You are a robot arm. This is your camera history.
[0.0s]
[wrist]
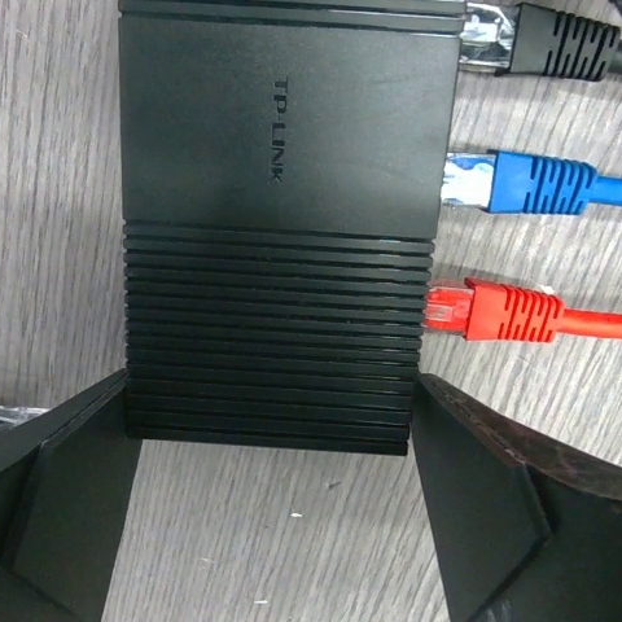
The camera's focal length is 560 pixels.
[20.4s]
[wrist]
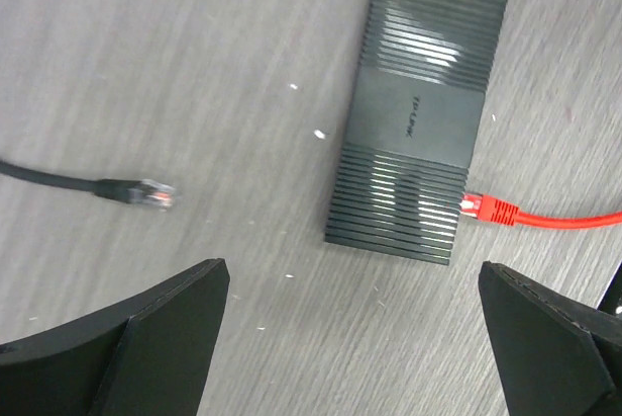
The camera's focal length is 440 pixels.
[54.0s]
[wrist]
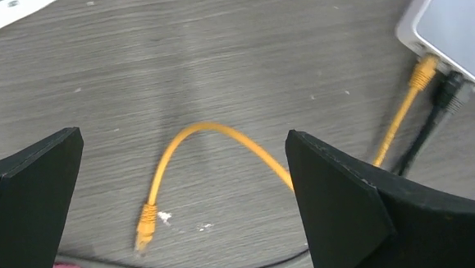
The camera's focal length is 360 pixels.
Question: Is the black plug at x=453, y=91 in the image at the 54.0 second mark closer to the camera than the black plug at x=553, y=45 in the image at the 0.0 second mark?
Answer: No.

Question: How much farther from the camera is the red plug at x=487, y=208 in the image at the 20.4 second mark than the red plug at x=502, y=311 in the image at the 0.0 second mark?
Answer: 4.1 inches.

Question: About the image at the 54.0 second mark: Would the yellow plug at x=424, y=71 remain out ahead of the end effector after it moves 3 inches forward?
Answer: Yes.

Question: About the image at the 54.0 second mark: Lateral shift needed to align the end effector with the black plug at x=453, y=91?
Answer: 9.7 inches right.

